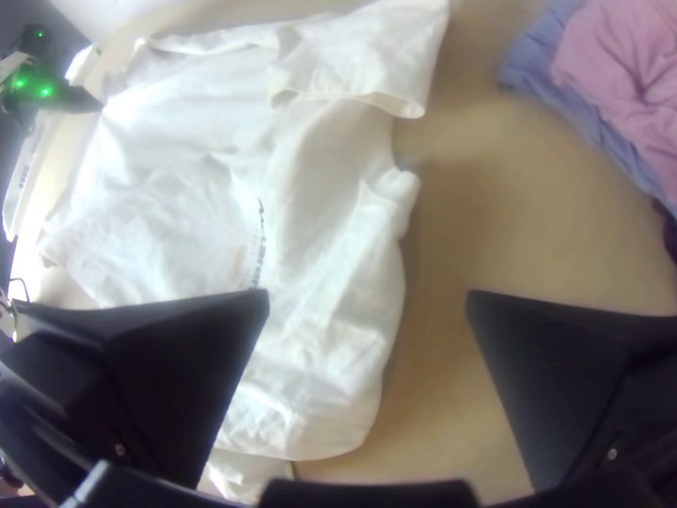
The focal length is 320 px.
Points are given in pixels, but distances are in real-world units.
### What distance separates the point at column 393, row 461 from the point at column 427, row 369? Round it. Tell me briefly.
Somewhere around 3 inches.

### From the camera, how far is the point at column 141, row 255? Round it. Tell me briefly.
12 inches or so.

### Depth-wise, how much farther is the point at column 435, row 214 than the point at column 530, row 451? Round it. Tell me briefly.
My estimate is 7 inches.

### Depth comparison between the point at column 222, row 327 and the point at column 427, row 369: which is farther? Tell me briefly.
Probably the point at column 427, row 369.

